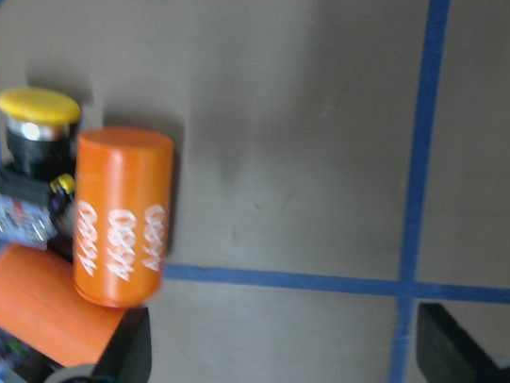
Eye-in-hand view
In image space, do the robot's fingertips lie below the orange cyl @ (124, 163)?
yes
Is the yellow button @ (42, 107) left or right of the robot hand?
left
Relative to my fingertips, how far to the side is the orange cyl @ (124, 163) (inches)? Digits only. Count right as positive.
-2.7
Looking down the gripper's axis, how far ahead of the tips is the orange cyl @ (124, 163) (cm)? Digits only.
5.1
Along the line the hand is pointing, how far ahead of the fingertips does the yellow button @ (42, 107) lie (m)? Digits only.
0.067
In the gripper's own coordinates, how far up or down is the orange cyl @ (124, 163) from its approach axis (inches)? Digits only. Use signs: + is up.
1.9
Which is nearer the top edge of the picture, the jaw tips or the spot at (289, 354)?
the jaw tips
